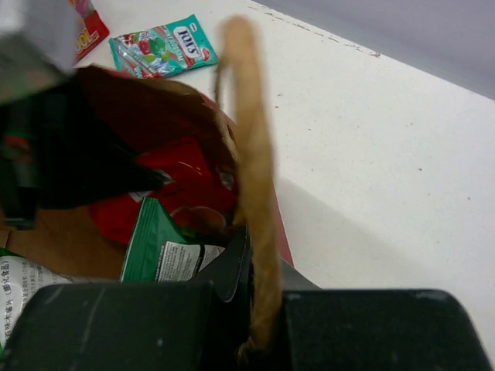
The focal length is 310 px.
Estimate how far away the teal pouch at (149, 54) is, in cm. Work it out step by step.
Real size ≈ 17.9 cm
Endpoints: (115, 64), (206, 38)
Apparent size = √((206 - 115)² + (64 - 38)²) = 95 px
Depth = focal length · real size / apparent size = 310 · 17.9 / 95 = 58.4 cm
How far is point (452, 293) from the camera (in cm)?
38.3
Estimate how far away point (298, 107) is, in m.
0.517
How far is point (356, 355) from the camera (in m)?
0.030
